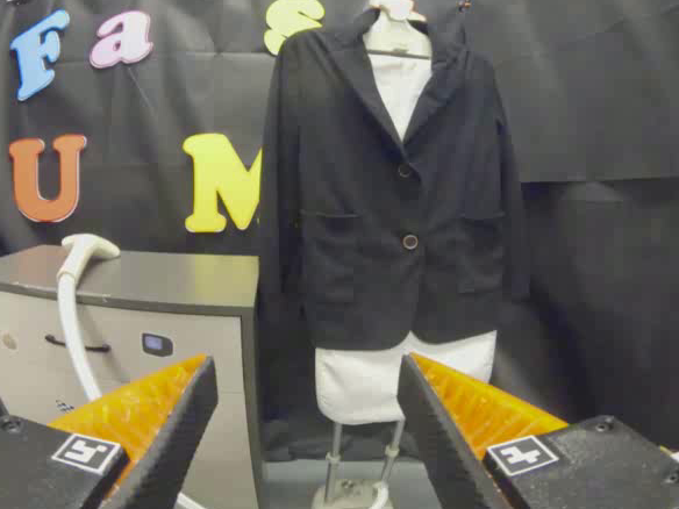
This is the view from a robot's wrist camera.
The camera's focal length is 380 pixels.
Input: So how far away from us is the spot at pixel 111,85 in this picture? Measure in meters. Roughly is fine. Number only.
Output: 0.92
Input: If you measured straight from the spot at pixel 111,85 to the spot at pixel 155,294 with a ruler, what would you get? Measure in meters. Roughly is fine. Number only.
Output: 0.94
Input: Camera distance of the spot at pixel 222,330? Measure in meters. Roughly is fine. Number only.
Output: 0.47
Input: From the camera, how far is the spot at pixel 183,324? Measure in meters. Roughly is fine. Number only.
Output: 0.46
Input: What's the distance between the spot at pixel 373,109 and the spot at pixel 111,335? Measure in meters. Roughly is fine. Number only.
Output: 0.55
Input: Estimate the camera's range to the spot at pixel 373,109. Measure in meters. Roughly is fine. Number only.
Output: 0.54
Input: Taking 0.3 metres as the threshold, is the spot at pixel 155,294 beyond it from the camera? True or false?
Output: True.
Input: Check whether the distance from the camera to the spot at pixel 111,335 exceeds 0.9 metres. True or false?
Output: False.
